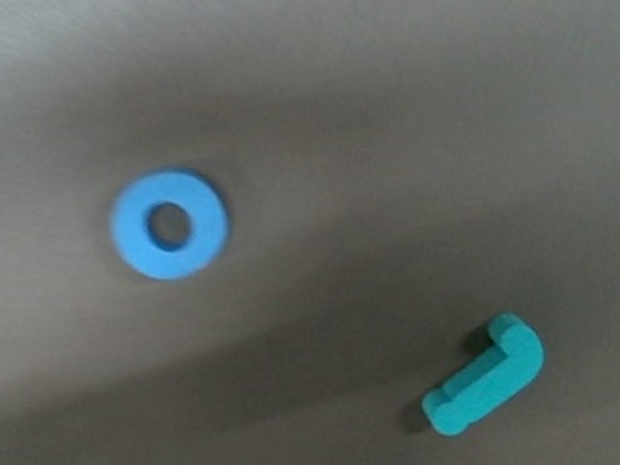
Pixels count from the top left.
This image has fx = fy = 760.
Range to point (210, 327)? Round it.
roughly 18 centimeters
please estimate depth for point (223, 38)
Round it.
roughly 17 centimeters
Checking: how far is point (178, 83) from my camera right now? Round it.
roughly 17 centimeters
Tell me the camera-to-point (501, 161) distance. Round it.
roughly 19 centimeters
